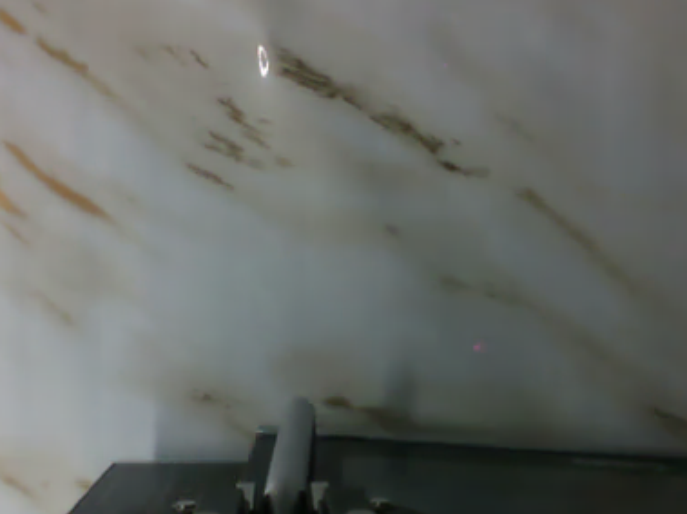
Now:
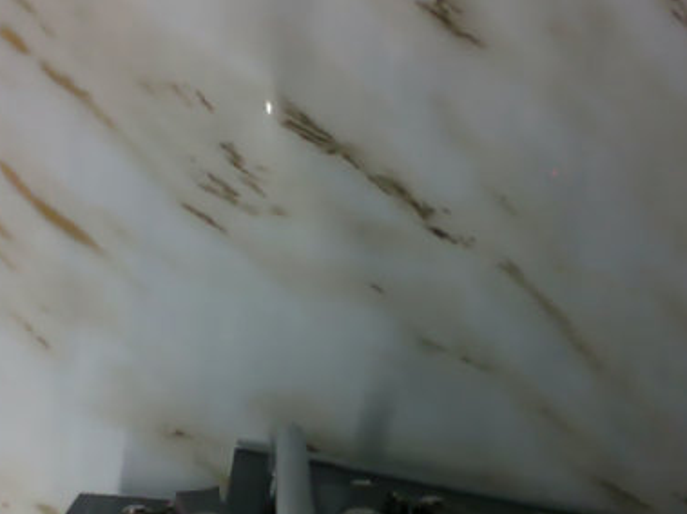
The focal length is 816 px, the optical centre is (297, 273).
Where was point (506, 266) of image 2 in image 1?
[524, 194]
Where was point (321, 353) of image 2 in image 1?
[342, 302]
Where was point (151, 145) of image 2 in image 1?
[151, 110]
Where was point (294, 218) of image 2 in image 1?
[300, 167]
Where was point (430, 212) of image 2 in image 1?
[439, 146]
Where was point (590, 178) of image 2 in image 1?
[602, 92]
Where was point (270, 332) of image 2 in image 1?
[289, 285]
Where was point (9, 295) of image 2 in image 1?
[29, 274]
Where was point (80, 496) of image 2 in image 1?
[111, 468]
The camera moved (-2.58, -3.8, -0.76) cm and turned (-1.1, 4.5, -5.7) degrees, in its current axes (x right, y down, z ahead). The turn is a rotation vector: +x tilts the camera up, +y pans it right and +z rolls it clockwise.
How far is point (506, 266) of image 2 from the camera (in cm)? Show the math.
Match in image 1: (524, 194)
Lens distortion: small
Corrected for the turn = (524, 194) rotated by (1.1, -4.5, 5.7) degrees = (464, 199)
Shift in y = 199 - 266 = -67 px
Pixels from centre = 199 - 273 = -74 px
Depth = (focal length × move down - pixels from centre × move ahead) / shift = (816 × (-3.8) - (-74) × (-0.76)) / (-67) = (-3100.8 - 56.24) / (-67) = -3157.04 / (-67) = 47.1 cm
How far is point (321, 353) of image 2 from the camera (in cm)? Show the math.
Match in image 1: (342, 302)
Lens distortion: small
Corrected for the turn = (342, 302) rotated by (1.1, -4.5, 5.7) degrees = (276, 287)
Shift in y = 287 - 353 = -66 px
Pixels from centre = 287 - 273 = 14 px
Depth = (focal length × move down - pixels from centre × move ahead) / shift = (816 × (-3.8) - 14 × (-0.76)) / (-66) = (-3100.8 - (-10.64)) / (-66) = -3090.16 / (-66) = 46.8 cm
